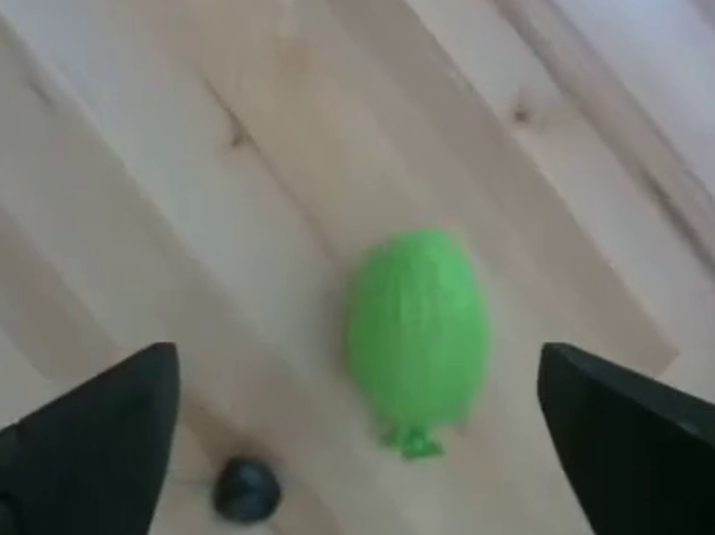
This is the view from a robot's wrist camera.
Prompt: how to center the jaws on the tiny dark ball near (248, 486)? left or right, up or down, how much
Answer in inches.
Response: Jog 1.4 in left and 3.7 in down.

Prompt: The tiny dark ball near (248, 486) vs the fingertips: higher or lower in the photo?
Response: In the photo, the tiny dark ball near (248, 486) appears lower than the fingertips.

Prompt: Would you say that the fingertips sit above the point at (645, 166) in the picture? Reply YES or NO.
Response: NO.

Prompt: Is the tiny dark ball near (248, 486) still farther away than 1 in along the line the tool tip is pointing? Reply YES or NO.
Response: YES.

